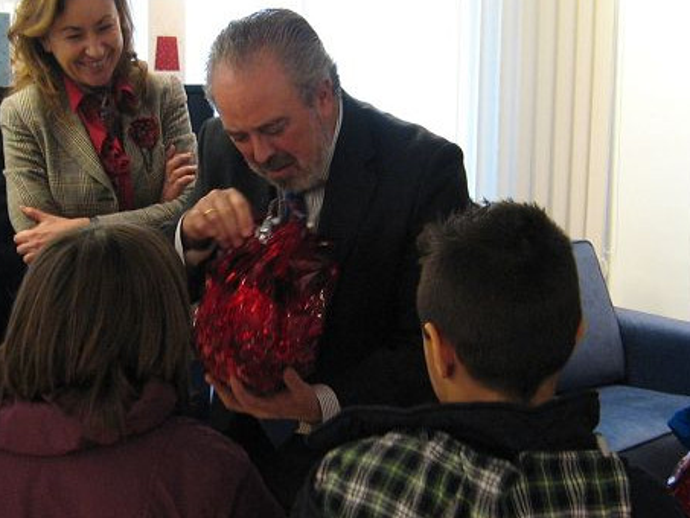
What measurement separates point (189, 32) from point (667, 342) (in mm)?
2138

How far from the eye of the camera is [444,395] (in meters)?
1.44

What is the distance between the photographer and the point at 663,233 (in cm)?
554

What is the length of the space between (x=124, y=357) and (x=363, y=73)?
135 inches

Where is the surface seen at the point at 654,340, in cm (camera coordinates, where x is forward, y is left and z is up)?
(485, -116, -31)

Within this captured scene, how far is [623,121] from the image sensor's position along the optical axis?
18.2 ft

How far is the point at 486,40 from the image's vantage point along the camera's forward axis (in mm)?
5107

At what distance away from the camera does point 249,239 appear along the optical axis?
1.76 m

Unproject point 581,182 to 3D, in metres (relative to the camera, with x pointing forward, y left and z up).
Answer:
(5.52, -1.01, 0.33)

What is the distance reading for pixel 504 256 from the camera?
1401mm

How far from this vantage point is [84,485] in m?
1.42

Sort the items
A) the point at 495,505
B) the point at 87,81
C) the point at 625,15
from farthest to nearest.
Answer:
the point at 625,15 → the point at 87,81 → the point at 495,505

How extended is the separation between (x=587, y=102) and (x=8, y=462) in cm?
437

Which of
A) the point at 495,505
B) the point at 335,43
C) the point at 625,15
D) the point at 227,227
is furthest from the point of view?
the point at 625,15

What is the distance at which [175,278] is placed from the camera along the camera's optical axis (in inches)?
59.2

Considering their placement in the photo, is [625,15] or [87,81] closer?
[87,81]

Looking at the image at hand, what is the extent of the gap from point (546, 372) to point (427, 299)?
153 mm

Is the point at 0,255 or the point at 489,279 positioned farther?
the point at 0,255

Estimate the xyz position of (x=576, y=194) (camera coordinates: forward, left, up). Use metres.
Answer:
(5.52, -0.99, 0.28)

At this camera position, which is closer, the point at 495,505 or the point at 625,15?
the point at 495,505

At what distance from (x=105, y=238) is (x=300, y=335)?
0.35m

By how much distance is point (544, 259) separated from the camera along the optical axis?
4.63 feet

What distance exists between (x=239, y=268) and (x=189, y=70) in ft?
8.14
